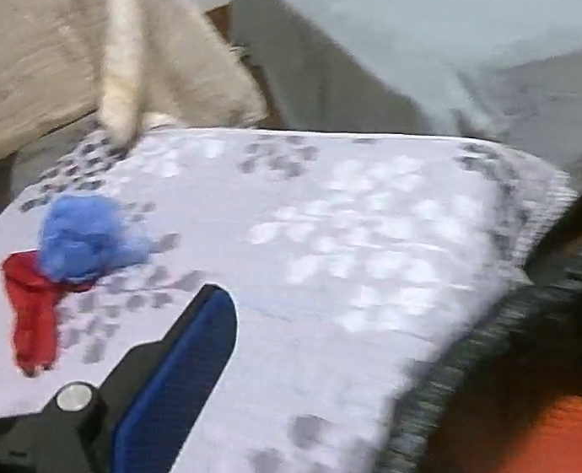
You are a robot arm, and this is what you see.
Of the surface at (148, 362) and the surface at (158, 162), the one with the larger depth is the surface at (158, 162).
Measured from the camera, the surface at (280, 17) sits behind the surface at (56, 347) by 95.1 cm.
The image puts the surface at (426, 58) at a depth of 71.6 cm.
